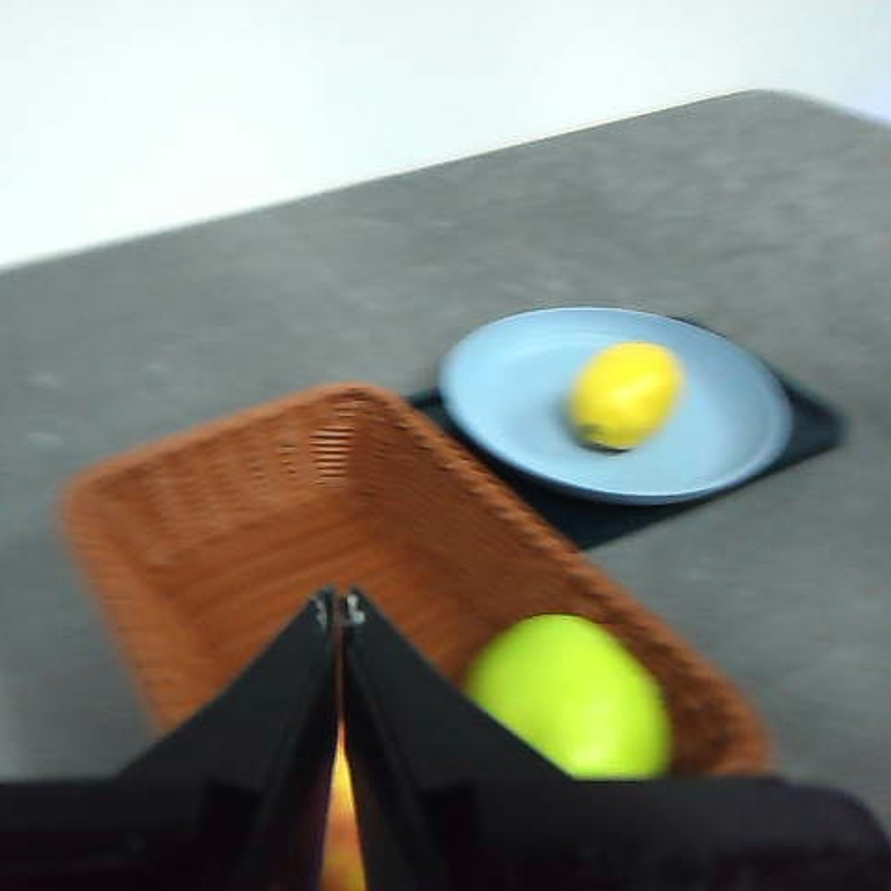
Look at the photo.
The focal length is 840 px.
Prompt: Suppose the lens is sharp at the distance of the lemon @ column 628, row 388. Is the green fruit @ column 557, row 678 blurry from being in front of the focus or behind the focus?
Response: in front of the focus

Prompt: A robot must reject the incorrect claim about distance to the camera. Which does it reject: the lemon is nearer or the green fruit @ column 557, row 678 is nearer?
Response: the lemon is nearer

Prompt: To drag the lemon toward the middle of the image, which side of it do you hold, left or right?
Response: left

